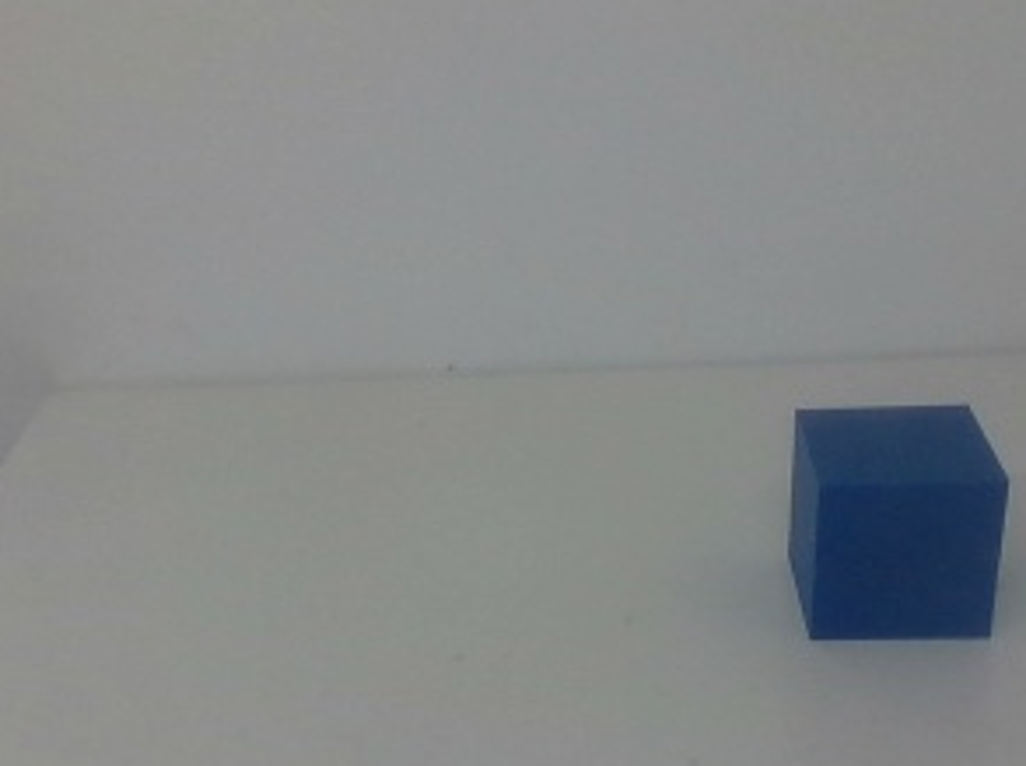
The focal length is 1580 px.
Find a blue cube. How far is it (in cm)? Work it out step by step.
Position in the image: (894, 473)
Opposite edges: (899, 407), (899, 638)
Span in the image = 638 - 407 = 231 px
Physical span ≈ 6.9 cm
Depth = focal length · physical span / span in the image = 1580 · 6.9 / 231 = 47.2 cm
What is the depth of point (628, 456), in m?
0.58
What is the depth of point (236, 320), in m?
0.64
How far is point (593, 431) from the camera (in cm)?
60.1
